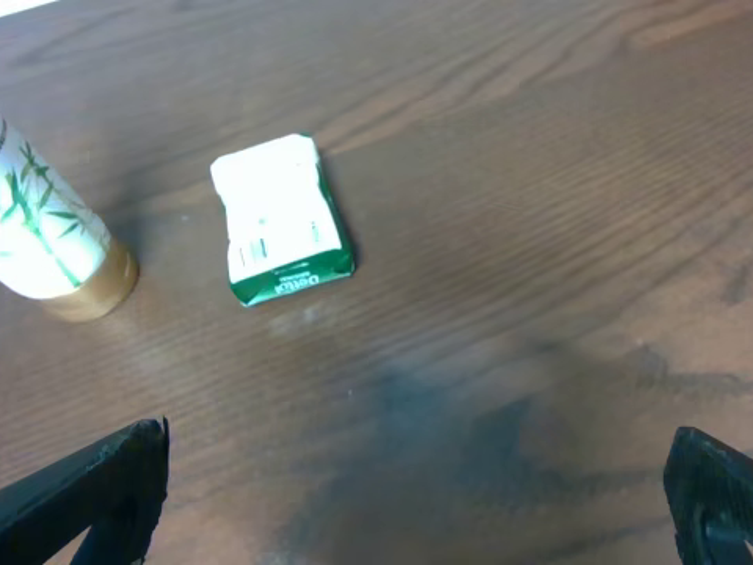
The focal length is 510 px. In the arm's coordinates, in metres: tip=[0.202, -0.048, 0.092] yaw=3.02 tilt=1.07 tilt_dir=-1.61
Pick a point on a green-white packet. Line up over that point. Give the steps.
Green-white packet: at (287, 250)
Going straight down, the gripper lands at: (457, 554)
Offset right in the picture ≈ -0.070 m
Offset up in the picture ≈ 0.121 m
Picture right, in the arm's axes = (cos(yaw), sin(yaw)) = (cos(3.02), sin(3.02)) = (-0.993, 0.121)
Picture up, in the arm's axes = (-sin(yaw), cos(yaw)) = (-0.121, -0.993)
Move = offset right · picture right + offset up · picture up = -0.070 · (-0.993, 0.121) + 0.121 · (-0.121, -0.993) = (0.055, -0.129) m
New position = tip + move = (0.202, -0.048) + (0.055, -0.129) = (0.257, -0.177) m
Length of the move = √(0.055² + (-0.129)²) = 0.140 m
Lined up to begin with (within 0.02 m)? 0.140 ≥ 0.02, so no
